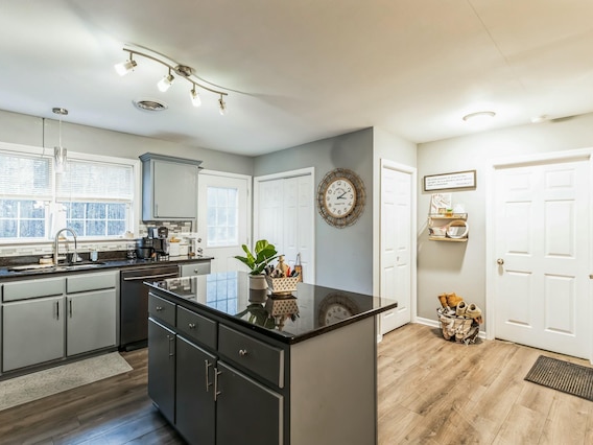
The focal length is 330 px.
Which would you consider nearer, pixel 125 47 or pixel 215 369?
pixel 215 369

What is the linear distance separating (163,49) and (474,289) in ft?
13.2

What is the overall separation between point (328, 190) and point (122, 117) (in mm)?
2481

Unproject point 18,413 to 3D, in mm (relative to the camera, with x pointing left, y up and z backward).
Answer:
(2010, -1376, -2357)

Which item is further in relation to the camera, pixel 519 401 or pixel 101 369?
pixel 101 369

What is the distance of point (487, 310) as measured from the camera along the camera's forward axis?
388cm

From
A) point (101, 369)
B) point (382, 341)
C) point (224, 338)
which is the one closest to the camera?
point (224, 338)

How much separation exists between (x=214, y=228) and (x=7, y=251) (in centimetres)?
239

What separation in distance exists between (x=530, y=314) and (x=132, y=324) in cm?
437

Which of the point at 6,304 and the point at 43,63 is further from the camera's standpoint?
the point at 6,304

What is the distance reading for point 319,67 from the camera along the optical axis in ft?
7.86

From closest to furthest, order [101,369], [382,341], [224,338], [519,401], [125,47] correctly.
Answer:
[224,338] → [125,47] → [519,401] → [101,369] → [382,341]

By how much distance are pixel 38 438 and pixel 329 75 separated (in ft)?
10.4

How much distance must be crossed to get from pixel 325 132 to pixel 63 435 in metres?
3.61

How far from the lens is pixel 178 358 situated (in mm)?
2051

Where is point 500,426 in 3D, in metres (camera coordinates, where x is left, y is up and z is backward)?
(-1.38, -1.38, -2.24)

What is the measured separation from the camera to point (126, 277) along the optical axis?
3.51 metres

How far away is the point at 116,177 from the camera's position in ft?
13.3

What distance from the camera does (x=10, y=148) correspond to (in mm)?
3302

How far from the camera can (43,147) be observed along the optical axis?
350 cm

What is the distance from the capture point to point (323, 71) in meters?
2.46

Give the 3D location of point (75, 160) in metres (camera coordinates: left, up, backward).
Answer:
(2.51, 0.71, -3.72)

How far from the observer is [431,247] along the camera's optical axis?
4358 millimetres
